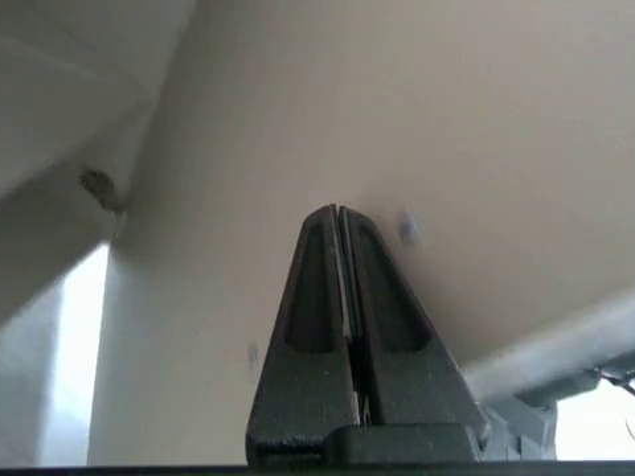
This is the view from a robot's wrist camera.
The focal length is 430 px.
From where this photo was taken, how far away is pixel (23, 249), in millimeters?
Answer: 584
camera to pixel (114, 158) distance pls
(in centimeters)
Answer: 55
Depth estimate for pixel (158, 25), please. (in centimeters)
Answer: 44
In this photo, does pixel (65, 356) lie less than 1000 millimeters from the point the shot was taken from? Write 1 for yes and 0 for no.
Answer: 1
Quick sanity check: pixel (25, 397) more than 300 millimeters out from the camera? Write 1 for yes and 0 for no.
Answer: 1
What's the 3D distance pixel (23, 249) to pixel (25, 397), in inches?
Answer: 9
